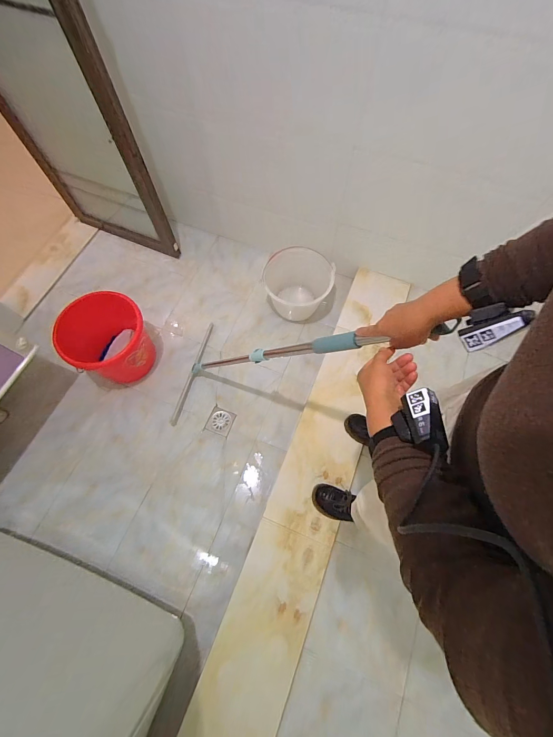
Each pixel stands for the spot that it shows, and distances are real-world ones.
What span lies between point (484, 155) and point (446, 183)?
11.9 centimetres

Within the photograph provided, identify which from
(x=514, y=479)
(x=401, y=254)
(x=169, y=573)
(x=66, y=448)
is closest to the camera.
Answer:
(x=514, y=479)

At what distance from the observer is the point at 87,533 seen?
108.8 centimetres

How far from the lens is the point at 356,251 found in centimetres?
135.3

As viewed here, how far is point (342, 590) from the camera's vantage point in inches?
40.28

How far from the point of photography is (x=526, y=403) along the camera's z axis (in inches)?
6.53

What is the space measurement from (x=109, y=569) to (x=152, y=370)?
0.722 m

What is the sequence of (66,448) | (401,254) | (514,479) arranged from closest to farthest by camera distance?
1. (514,479)
2. (66,448)
3. (401,254)

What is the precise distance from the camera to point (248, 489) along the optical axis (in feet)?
3.826

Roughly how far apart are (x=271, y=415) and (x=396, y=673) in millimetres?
893

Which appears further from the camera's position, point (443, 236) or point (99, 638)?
point (443, 236)

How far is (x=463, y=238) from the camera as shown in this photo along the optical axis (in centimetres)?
117.7

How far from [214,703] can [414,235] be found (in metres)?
1.649

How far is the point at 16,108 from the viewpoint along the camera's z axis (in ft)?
3.859

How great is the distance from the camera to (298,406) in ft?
4.321

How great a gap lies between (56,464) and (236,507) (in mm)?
683

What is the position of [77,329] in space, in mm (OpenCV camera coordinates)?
(-784, -154, 1225)

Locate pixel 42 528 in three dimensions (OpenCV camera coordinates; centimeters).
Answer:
(-81.6, 55.9, 108.5)

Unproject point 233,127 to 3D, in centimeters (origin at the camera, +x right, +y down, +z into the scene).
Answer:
(-16.1, -89.2, 115.3)

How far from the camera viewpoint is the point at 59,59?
35.69 inches

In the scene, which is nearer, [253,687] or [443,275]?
[253,687]

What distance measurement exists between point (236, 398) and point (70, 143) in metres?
1.186

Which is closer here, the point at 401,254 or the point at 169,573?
the point at 169,573
